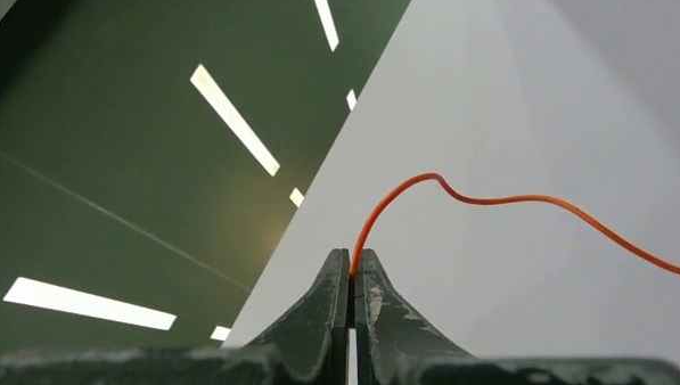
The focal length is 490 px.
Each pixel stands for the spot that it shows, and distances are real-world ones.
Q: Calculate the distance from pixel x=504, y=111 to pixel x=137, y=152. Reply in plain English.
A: That's roughly 1.15m.
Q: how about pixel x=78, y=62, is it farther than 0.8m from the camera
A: Yes.
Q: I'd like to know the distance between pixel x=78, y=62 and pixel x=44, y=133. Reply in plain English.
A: I'd say 0.24m.
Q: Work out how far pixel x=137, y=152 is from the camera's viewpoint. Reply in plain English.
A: Roughly 1.54m from the viewpoint.
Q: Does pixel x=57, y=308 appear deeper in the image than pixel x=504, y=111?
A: Yes.
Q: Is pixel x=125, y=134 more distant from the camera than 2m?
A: No.
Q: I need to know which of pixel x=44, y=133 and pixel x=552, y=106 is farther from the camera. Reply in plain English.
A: That's pixel x=44, y=133.
